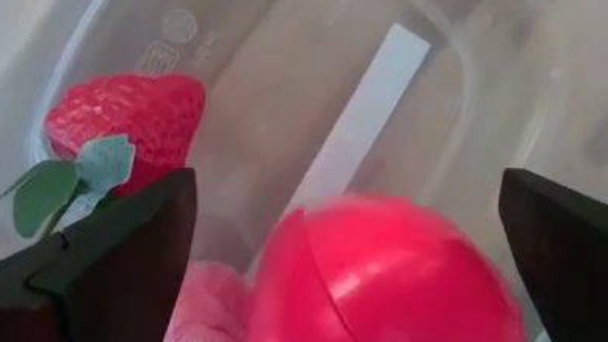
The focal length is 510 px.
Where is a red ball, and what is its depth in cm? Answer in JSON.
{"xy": [381, 289], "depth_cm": 9.0}
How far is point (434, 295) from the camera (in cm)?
9.1
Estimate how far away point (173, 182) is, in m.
0.097
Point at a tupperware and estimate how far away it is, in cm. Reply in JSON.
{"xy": [593, 7], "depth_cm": 15.1}
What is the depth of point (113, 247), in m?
0.070
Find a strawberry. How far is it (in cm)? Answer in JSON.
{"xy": [130, 126], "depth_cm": 10.4}
